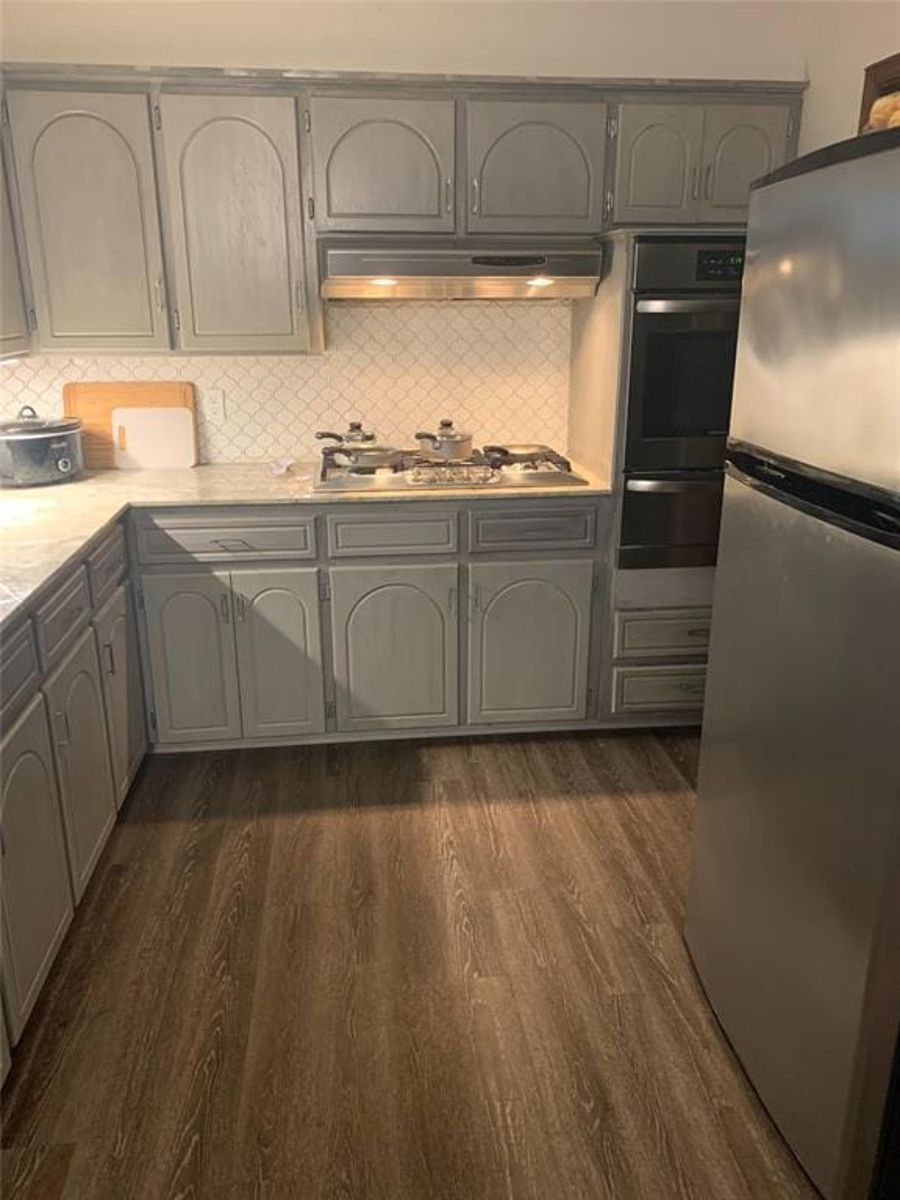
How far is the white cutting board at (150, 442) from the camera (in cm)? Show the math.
Endpoints: (112, 438), (197, 438)
True span ≈ 31.8 cm
Span in pixels = 197 − 112 = 85 px
Focal length ≈ 880 px
Distance = focal length × true span / span in pixels = 880 × 31.8 / 85 = 329.2 cm
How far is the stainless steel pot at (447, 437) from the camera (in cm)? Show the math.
Endpoints: (415, 439), (472, 439)
True span ≈ 21.0 cm
Span in pixels = 472 − 415 = 57 px
Distance = focal length × true span / span in pixels = 880 × 21.0 / 57 = 324.2 cm
